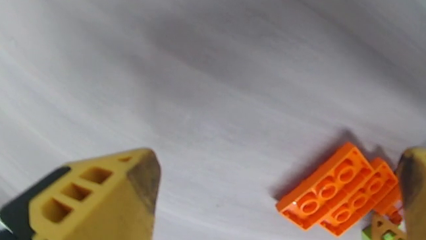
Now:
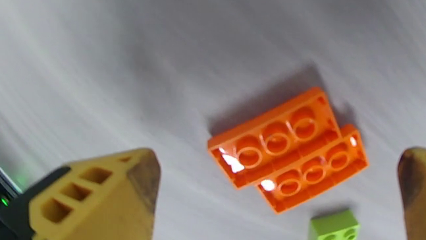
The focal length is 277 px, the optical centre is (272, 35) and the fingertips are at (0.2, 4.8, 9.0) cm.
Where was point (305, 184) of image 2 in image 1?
[354, 209]
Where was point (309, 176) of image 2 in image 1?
[355, 204]
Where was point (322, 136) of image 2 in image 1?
[359, 174]
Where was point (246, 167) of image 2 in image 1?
[309, 214]
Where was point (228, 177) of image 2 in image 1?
[297, 224]
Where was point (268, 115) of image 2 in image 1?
[317, 173]
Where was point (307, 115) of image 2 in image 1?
[347, 164]
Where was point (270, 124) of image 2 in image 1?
[321, 180]
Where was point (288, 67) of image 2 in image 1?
[323, 135]
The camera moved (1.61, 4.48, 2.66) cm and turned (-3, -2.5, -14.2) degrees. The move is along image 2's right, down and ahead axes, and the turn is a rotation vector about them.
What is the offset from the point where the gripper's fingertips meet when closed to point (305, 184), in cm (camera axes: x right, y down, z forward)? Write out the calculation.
Match in image 1: (354, 209)
Lens distortion: too large to triangulate
Depth by eye ≈ 14.4 cm
Right of the camera ≈ 1.9 cm
Down from the camera ≈ 8.8 cm
Offset = (right, down, depth) - fingertips = (1.9, 8.8, 14.4) - (0.2, 4.8, 9.0) = (1.7, 4.0, 5.4) cm
Between the fingers? no
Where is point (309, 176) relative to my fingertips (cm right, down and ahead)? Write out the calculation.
Match in image 1: (355, 204)
Lens distortion: too large to triangulate
Depth by eye ≈ 14.2 cm
Right of the camera ≈ 2.1 cm
Down from the camera ≈ 8.1 cm
Offset = (right, down, depth) - fingertips = (2.1, 8.1, 14.2) - (0.2, 4.8, 9.0) = (1.9, 3.3, 5.2) cm
Between the fingers? no
